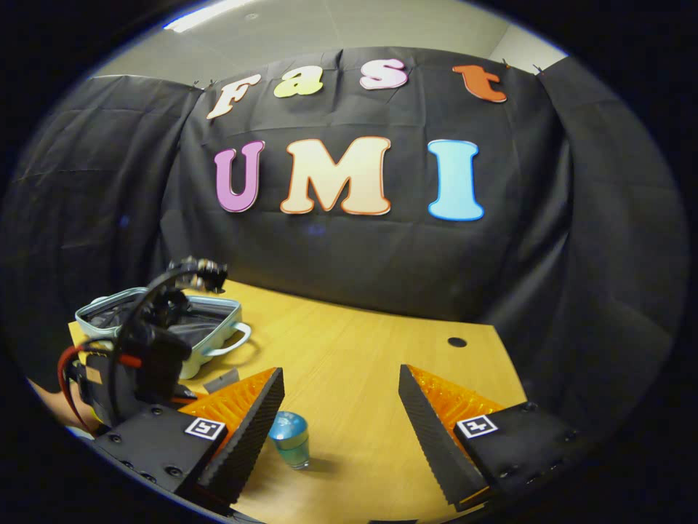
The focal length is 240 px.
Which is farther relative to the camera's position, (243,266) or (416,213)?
(243,266)

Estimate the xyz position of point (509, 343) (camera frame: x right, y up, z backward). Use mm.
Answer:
(604, -338, -676)

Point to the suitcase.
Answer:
(220, 320)

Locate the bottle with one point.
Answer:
(291, 439)

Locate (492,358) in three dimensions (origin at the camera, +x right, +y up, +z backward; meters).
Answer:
(0.370, -0.276, -0.469)

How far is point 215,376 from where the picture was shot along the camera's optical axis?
355mm

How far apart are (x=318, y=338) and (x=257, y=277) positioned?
0.455 meters

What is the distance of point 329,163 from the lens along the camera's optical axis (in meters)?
0.717

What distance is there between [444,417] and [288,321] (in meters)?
0.613

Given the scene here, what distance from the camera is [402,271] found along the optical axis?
722 mm

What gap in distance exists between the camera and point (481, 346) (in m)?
0.528

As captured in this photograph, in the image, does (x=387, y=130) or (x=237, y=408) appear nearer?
(x=237, y=408)

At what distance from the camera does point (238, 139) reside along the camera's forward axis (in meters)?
0.786

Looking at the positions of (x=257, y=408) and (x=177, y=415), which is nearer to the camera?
(x=177, y=415)

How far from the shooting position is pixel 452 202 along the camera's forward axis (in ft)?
2.123

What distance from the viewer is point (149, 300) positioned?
0.689ft

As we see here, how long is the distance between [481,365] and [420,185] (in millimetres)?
598

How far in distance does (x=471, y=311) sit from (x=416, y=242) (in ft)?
1.062

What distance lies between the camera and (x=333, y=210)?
0.741m
